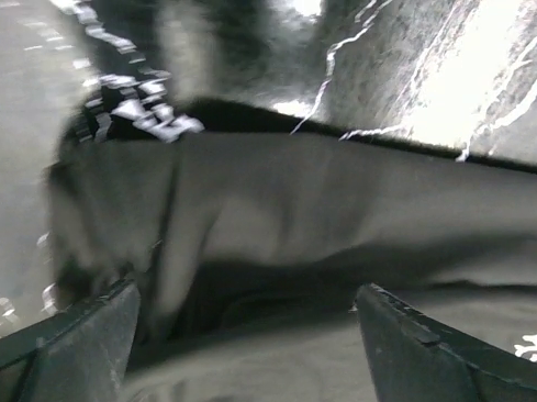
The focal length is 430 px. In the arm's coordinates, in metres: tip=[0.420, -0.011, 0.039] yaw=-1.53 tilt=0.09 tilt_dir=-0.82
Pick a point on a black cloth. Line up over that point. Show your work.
Black cloth: at (249, 236)
Going straight down, the gripper lands at: (245, 253)
Offset right in the image ≈ 0.001 m
Offset up in the image ≈ 0.008 m
Image right, in the arm's axes = (cos(yaw), sin(yaw)) = (cos(-1.53), sin(-1.53)) = (0.041, -0.999)
Image up, in the arm's axes = (-sin(yaw), cos(yaw)) = (0.999, 0.041)
Move = offset right * image right + offset up * image up = 0.001 * (0.041, -0.999) + 0.008 * (0.999, 0.041) = (0.008, -0.001) m
Target = tip + move = (0.420, -0.011) + (0.008, -0.001) = (0.428, -0.012) m
Length of the move = sqrt(0.008^2 + (-0.001)^2) = 0.008 m
Lined up to begin with (within 0.02 m)? 0.008 < 0.02, so yes
